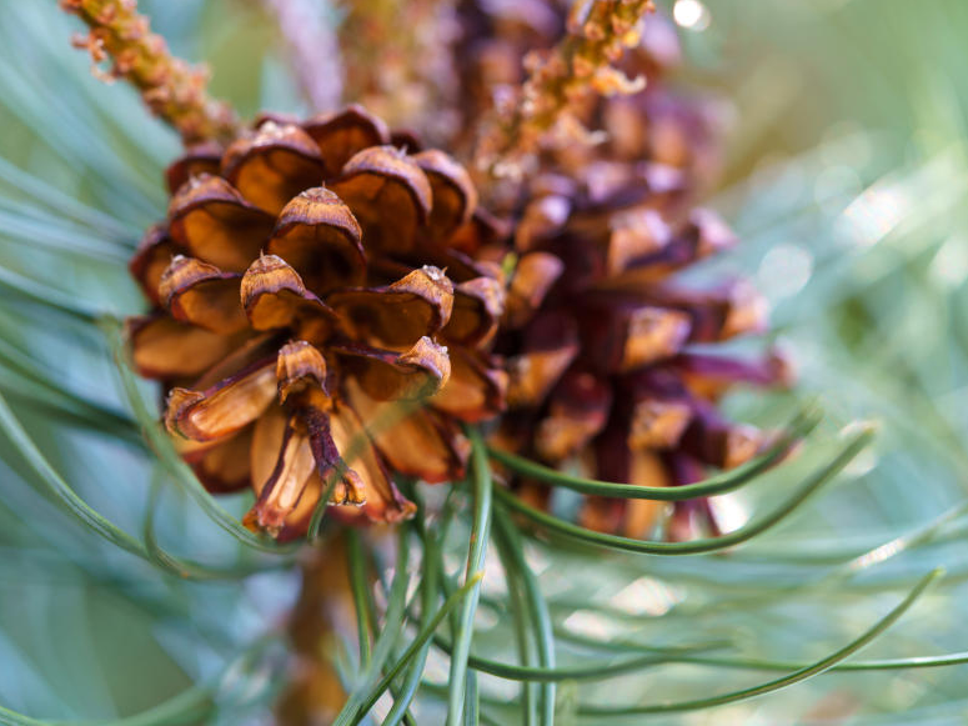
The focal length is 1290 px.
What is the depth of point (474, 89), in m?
0.25
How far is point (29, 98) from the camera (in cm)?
24.3
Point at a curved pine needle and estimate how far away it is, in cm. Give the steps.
Location: (706, 541)
Endpoints: (511, 507), (871, 440)
Span in pixels = sqrt((871 - 511)**2 + (507 - 440)**2) = 366 px
Physical span ~ 4.5 cm
Distance = focal length * physical span / span in pixels = 1290 * 4.5 / 366 = 15.9 cm
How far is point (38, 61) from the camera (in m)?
0.25
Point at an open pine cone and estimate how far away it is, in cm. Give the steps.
Location: (317, 318)
Endpoints: (295, 123), (344, 516)
Span in pixels = sqrt((344 - 295)**2 + (516 - 123)**2) = 396 px
Physical span ~ 5.4 cm
Distance = focal length * physical span / span in pixels = 1290 * 5.4 / 396 = 17.6 cm
